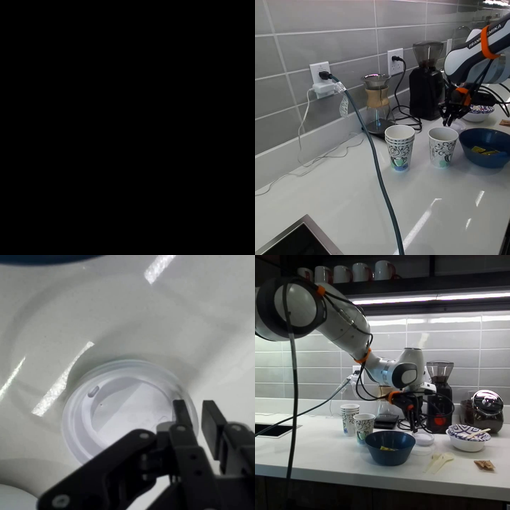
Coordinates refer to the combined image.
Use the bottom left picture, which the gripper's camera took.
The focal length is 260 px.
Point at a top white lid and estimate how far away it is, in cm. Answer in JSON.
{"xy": [87, 411], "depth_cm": 20.1}
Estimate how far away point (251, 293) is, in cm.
18.1
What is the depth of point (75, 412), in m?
0.196
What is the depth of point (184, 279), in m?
0.169
